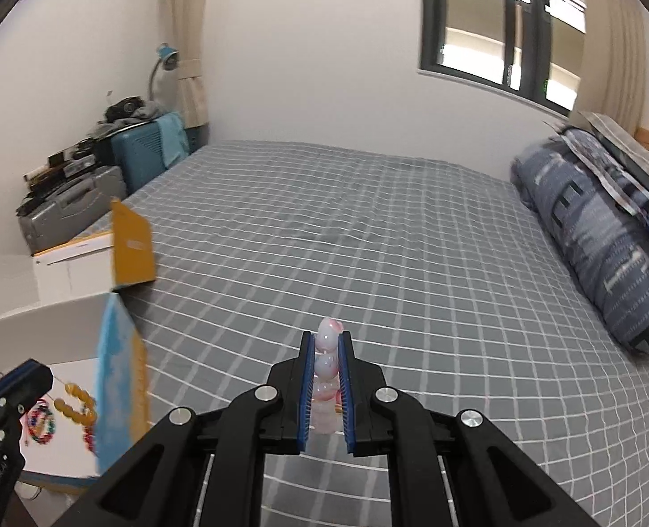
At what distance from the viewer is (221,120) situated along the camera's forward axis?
44.75 inches

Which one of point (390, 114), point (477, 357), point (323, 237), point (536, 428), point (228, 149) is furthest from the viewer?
point (228, 149)

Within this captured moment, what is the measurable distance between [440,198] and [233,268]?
0.669 m

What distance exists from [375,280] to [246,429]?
467 mm

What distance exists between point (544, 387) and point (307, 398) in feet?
1.424

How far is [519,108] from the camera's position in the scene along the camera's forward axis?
2.512 feet

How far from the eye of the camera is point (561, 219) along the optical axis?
0.589 meters

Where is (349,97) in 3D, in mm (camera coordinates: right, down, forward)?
(99, -670, 965)

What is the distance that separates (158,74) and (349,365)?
1558 mm

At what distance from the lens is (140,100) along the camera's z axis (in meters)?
0.838

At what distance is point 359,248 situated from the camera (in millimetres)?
604

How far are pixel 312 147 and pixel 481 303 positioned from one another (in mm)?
905

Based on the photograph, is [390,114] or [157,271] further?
[390,114]

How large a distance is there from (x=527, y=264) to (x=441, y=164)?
56.7cm

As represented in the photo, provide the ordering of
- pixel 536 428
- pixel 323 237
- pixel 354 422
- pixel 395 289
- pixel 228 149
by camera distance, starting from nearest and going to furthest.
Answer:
pixel 354 422, pixel 536 428, pixel 395 289, pixel 323 237, pixel 228 149

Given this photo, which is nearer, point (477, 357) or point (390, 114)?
point (477, 357)

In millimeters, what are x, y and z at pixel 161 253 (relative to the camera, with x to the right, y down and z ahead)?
(-376, -27, 556)

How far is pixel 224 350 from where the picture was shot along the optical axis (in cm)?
35.9

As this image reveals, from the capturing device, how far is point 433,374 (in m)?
0.337

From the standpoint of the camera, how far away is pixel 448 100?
33.94 inches

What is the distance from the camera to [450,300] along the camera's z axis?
475mm

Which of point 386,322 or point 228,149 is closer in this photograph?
point 386,322

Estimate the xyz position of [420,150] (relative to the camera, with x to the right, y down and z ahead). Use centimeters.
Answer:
(38.9, -46.5, 101.6)
